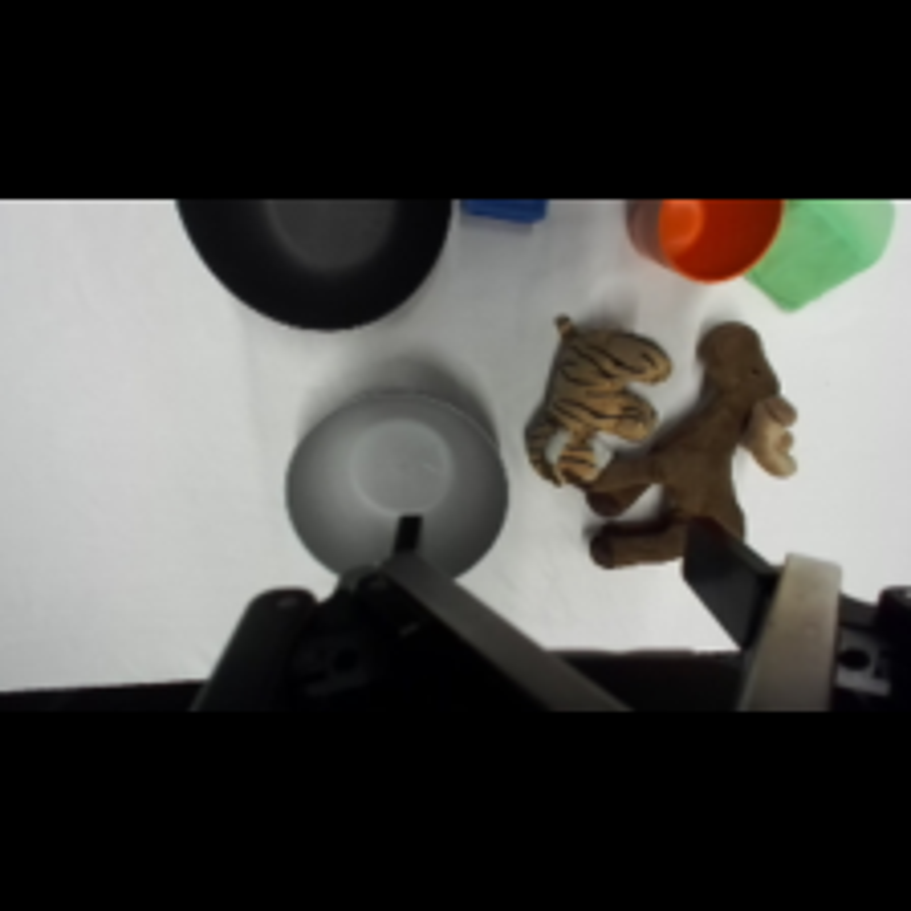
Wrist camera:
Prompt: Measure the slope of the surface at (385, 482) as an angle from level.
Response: 1 deg

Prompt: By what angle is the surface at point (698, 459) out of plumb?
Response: 69 deg

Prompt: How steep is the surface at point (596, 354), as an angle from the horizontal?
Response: 54 deg

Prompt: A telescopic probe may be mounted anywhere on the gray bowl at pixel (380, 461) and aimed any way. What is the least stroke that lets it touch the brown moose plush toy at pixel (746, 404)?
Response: 0.075 m

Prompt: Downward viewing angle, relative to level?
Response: 70 deg

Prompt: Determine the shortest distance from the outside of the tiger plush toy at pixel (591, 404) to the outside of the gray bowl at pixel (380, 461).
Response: 0.023 m

